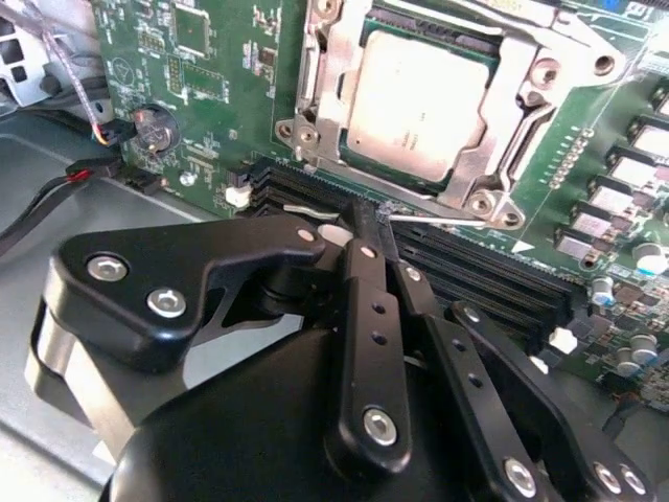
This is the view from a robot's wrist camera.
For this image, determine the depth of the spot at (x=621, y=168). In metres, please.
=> Its depth is about 0.12 metres.
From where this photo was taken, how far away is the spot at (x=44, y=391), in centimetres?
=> It's about 8 centimetres away.
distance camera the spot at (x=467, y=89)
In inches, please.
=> The camera is 5 inches from the spot at (x=467, y=89).
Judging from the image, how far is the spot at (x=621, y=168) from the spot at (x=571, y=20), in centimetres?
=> My estimate is 4 centimetres.
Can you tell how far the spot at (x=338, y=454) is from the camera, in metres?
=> About 0.06 metres from the camera.
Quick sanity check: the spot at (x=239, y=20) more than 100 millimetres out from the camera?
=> yes
